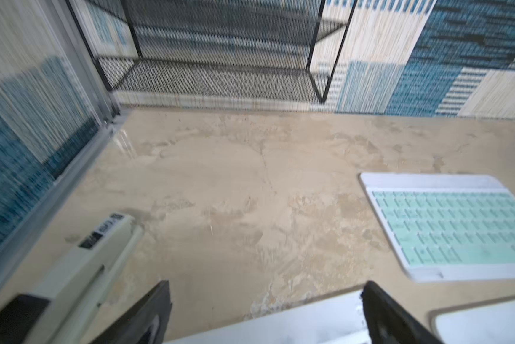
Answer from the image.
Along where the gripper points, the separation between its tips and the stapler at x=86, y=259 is 1.9 inches.
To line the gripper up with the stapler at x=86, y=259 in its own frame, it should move 5.9 inches left and 2.1 inches down.
